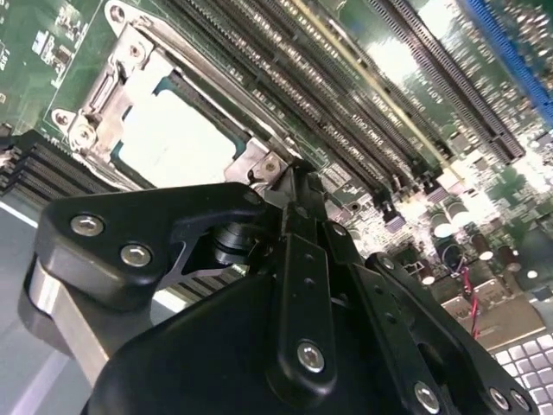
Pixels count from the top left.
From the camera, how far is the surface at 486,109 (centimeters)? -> 12 cm
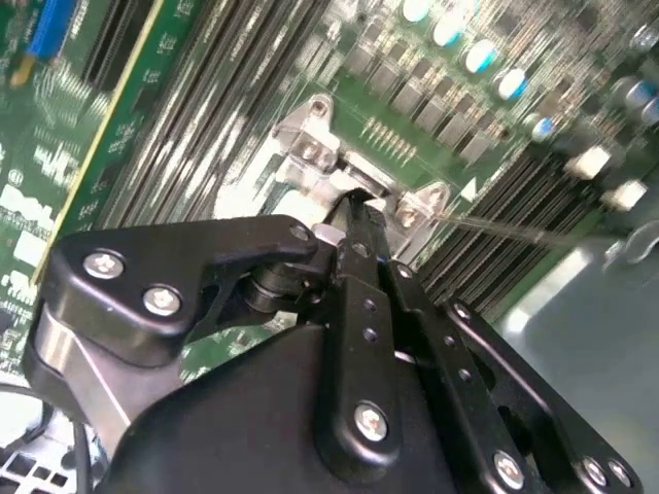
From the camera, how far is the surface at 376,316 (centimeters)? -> 9 cm
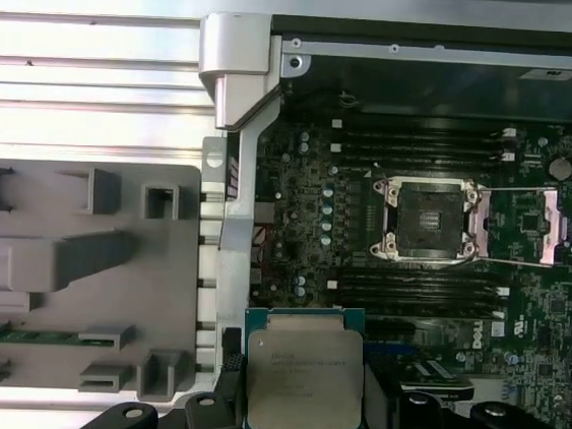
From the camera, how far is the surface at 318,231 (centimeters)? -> 36 cm
